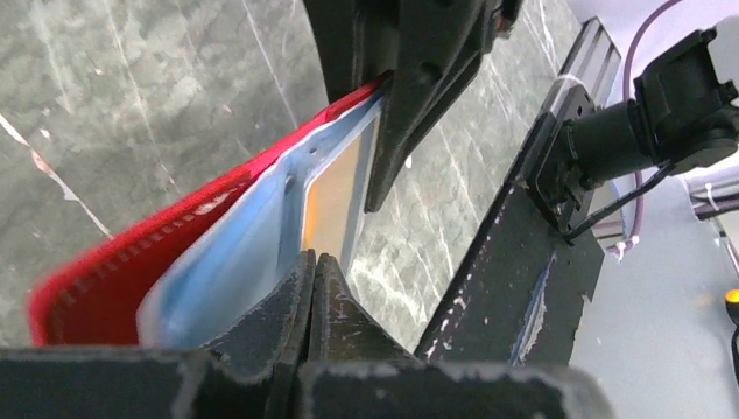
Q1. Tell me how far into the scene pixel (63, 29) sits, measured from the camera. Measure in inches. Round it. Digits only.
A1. 8

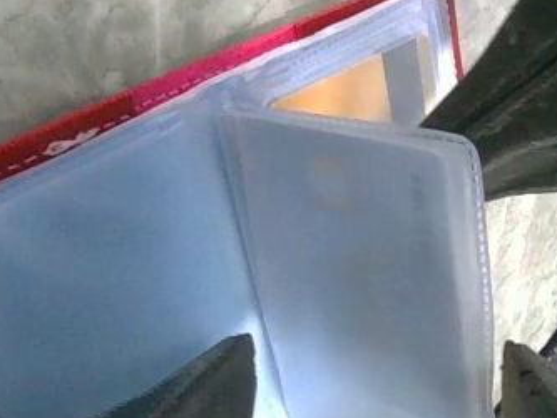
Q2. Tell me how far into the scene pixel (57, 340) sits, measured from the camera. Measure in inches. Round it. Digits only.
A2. 5

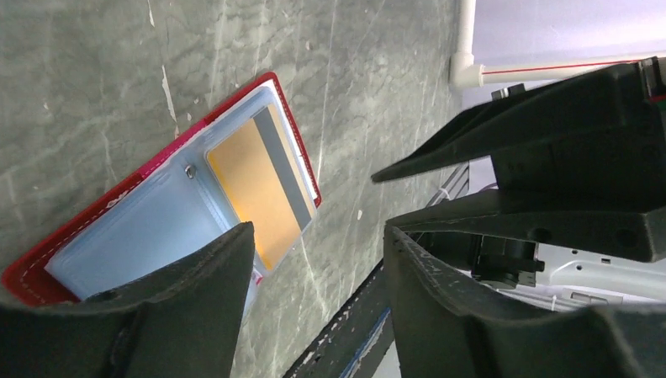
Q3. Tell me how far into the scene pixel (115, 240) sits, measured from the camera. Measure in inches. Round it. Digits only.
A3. 6

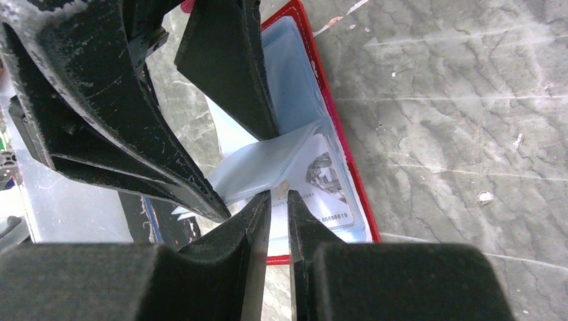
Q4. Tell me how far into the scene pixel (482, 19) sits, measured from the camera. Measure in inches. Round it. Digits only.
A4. 5

